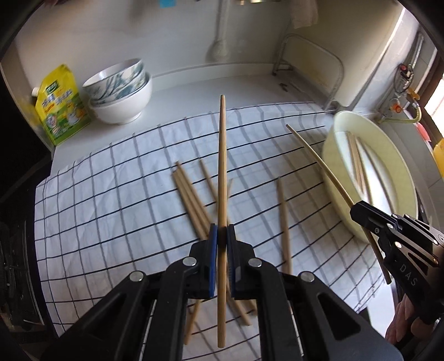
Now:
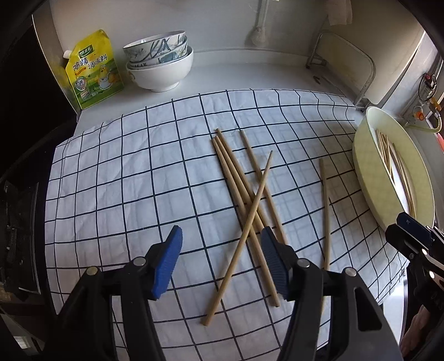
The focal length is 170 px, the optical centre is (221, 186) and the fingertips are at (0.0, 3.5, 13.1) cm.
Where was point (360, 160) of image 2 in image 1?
[329, 169]
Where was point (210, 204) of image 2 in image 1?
[175, 239]
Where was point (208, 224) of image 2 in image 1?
[175, 257]
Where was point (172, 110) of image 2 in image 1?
[134, 146]
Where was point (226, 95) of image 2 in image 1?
[185, 123]
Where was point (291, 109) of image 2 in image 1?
[253, 127]
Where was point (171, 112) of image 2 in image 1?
[133, 147]
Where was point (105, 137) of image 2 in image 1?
[77, 177]
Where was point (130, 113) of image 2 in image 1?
[97, 151]
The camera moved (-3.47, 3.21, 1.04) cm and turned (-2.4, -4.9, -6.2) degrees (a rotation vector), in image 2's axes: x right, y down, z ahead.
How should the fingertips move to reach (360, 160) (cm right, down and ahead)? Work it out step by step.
Same point in image 1: (329, 169)
Lens distortion: too large to triangulate
Estimated depth: about 21.1 cm
Right of the camera: about 23.1 cm
Down from the camera: about -4.4 cm
Offset = (right, down, depth) - fingertips = (23.1, -4.4, 21.1) - (0.0, 3.5, 13.1) = (23.1, -7.9, 8.0) cm
Is that point where the fingertips would close? no
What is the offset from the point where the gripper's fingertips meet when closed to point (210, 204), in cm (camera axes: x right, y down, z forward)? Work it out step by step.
Same point in image 1: (175, 239)
Lens distortion: too large to triangulate
Estimated depth: about 20.3 cm
Right of the camera = (x - centre x) * depth / focal length = (210 - 221) * 20.3 / 170 = -1.3 cm
Down from the camera = (y - centre y) * depth / focal length = (204 - 186) * 20.3 / 170 = 2.1 cm
Offset = (right, down, depth) - fingertips = (-1.3, 2.1, 20.3) - (0.0, 3.5, 13.1) = (-1.3, -1.4, 7.2) cm
Is that point where the fingertips would close? no
